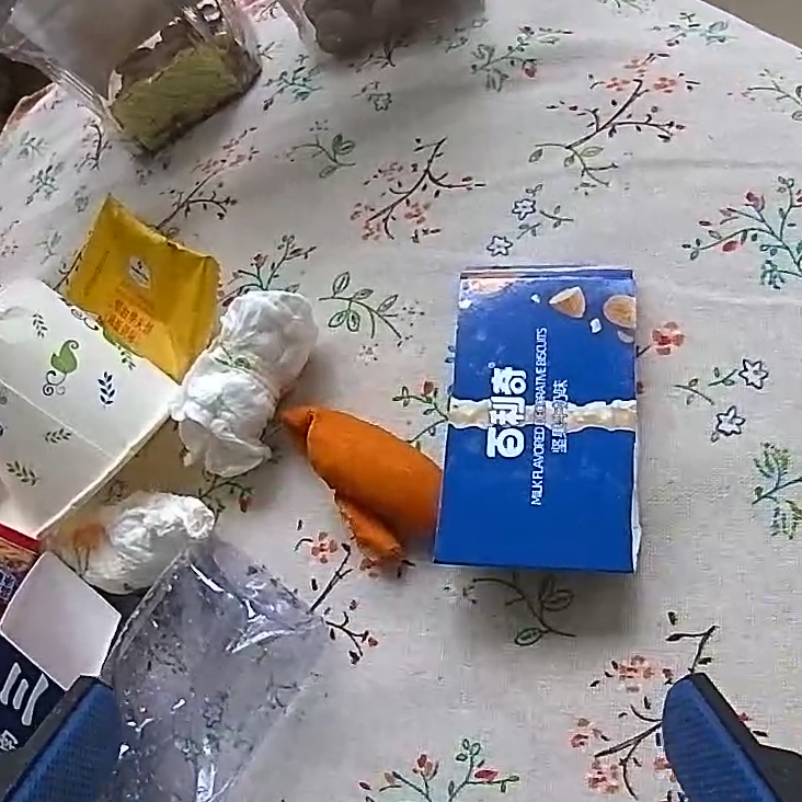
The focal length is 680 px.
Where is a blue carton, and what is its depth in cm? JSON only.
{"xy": [545, 388], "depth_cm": 18.7}
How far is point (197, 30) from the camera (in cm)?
27.4
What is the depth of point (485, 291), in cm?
19.9
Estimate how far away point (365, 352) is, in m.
0.241
